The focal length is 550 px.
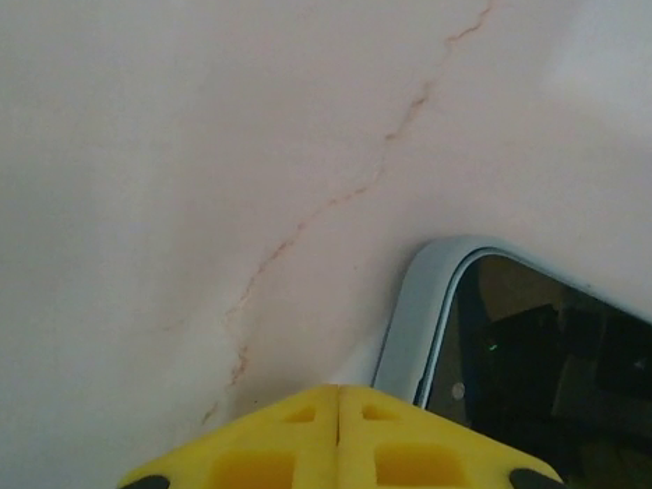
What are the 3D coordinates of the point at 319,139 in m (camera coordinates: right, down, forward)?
(-0.001, -0.019, 0.100)

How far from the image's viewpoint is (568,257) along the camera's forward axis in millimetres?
138

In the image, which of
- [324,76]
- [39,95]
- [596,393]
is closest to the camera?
[39,95]

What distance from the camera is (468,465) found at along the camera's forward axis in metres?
0.07

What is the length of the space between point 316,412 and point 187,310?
0.03 meters

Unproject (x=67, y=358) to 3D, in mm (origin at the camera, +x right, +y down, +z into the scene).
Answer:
(-37, 16, 80)

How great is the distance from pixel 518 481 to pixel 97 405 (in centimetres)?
5.8

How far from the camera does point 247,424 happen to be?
0.08 metres

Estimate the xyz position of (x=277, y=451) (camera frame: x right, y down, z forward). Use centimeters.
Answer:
(-0.6, 2.7, 7.3)

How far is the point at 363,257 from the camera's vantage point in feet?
0.35

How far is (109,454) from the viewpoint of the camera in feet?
0.27

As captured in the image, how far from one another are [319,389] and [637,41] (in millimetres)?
140

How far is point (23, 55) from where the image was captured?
0.248 feet

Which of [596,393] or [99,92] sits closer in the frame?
[99,92]

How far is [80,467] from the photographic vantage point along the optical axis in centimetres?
8.1

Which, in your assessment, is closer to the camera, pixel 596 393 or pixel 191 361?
pixel 191 361

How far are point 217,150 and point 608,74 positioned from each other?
0.12m

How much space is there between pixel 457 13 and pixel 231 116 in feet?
0.20

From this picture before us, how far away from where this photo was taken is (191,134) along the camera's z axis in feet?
0.29

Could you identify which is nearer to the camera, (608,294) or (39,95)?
(39,95)

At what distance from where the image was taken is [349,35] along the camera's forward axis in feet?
0.34

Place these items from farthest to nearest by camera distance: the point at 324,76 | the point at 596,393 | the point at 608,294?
the point at 608,294 → the point at 596,393 → the point at 324,76

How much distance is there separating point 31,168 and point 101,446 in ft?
0.14
